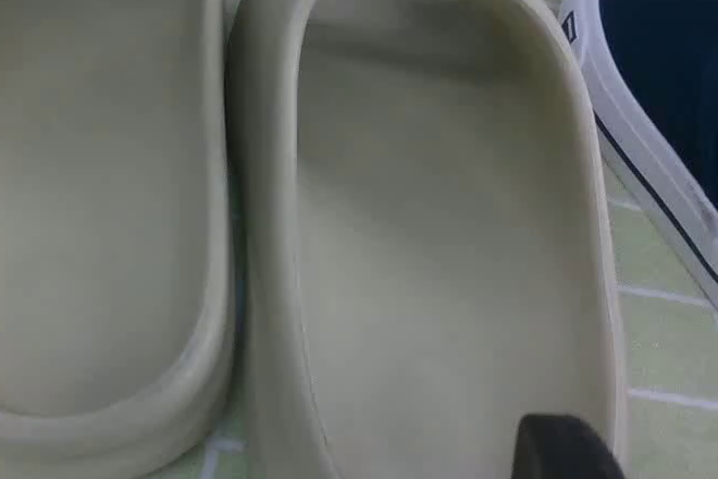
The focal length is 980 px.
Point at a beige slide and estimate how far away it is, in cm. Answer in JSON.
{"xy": [431, 305], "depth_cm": 25.6}
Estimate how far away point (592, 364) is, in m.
0.23
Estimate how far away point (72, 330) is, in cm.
23.1
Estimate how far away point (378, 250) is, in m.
0.27
